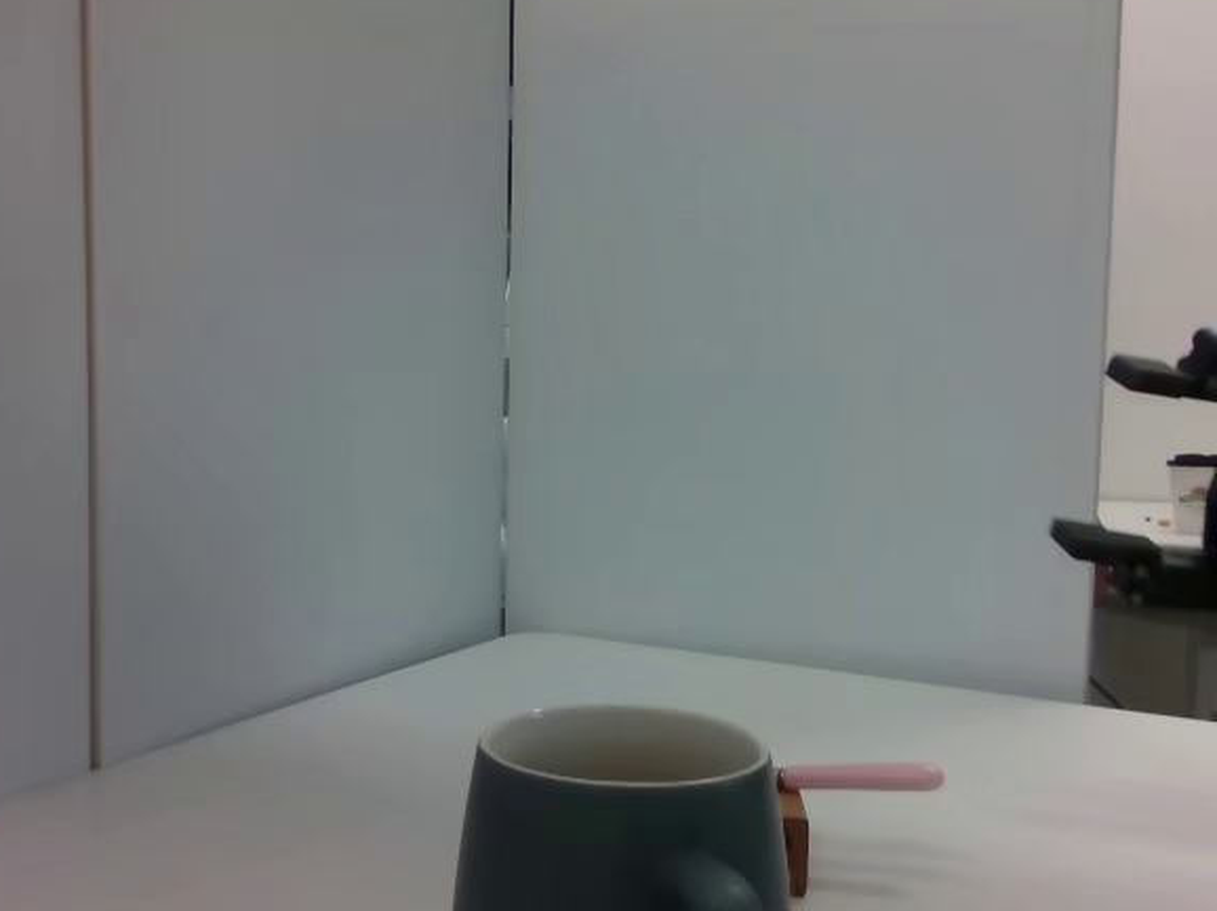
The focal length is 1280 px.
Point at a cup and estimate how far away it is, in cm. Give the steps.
Pixel: (620, 851)
Edges: (462, 842), (782, 842)
Apparent size = 782 - 462 = 320 px
Real size ≈ 8.0 cm
Distance = focal length × real size / apparent size = 1280 × 8.0 / 320 = 32.0 cm
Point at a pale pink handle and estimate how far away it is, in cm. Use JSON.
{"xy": [807, 777], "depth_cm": 50.4}
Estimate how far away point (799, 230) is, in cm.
85.3
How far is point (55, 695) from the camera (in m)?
0.585
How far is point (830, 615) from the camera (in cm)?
86.0
